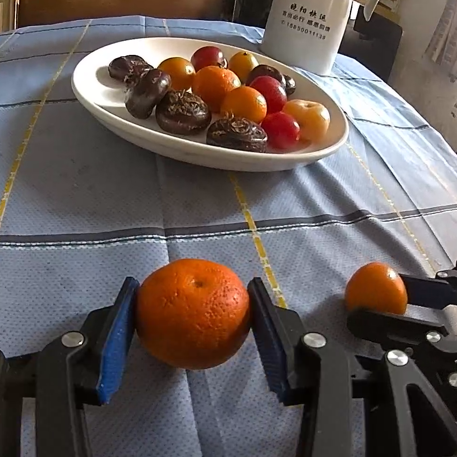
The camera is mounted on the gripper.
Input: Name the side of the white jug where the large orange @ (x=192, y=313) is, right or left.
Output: Left.
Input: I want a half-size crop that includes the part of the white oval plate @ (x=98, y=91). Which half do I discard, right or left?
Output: Right.
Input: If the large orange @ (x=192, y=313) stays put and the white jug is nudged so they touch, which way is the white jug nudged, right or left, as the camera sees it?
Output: Left.
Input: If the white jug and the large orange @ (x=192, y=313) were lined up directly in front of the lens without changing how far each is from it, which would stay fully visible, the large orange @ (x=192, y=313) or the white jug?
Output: The large orange.
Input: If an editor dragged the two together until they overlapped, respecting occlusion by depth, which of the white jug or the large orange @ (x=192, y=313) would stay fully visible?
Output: The large orange.
